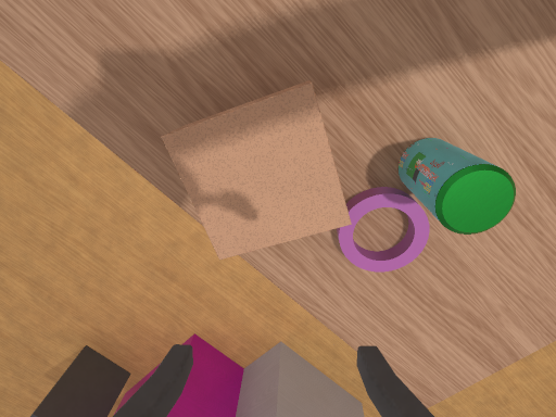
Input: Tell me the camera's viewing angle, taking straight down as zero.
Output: 24 degrees
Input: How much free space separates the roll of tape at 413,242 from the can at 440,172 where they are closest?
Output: 0.3 inches
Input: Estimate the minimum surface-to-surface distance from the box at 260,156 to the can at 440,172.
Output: 2.8 inches
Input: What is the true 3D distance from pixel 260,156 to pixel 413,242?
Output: 8.9 inches
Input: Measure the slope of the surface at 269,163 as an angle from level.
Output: 0 degrees
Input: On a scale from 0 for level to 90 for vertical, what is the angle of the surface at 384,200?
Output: 1 degree
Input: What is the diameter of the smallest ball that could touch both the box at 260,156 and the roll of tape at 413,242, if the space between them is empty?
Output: 0.3 inches
